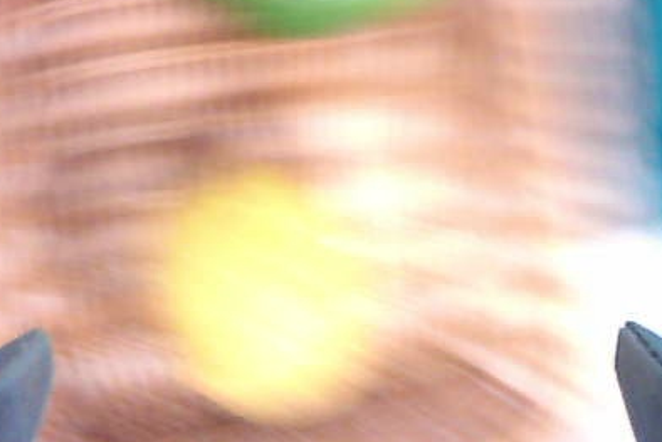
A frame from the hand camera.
**Question:** How far must the end effector move forward until its tips are level with the brown wicker basket @ column 27, row 86? A rough figure will do.
**Answer:** 124 mm

**Question:** To center the gripper on the brown wicker basket @ column 27, row 86, go left or right?
**Answer:** left

